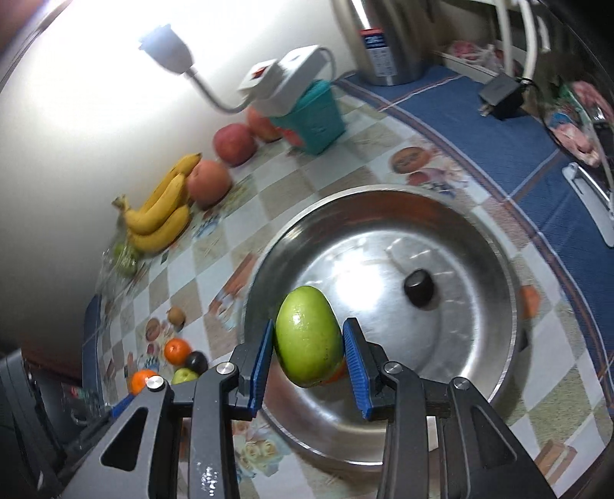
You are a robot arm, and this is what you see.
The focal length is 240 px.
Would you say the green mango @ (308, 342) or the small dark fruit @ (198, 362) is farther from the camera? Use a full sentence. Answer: Between the green mango @ (308, 342) and the small dark fruit @ (198, 362), the greater distance from the camera belongs to the small dark fruit.
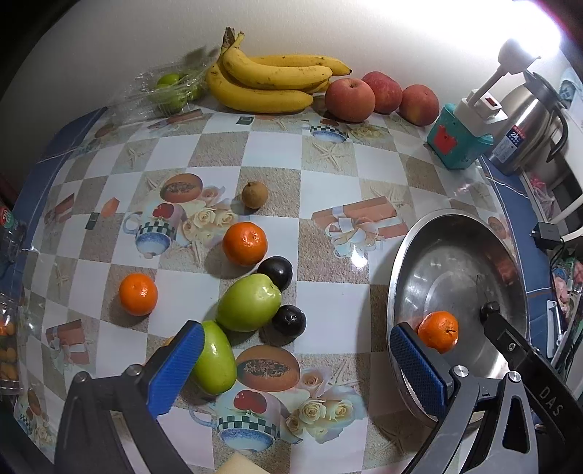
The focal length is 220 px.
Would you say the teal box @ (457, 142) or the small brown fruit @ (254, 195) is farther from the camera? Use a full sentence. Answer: Between the teal box @ (457, 142) and the small brown fruit @ (254, 195), the greater distance from the camera belongs to the teal box.
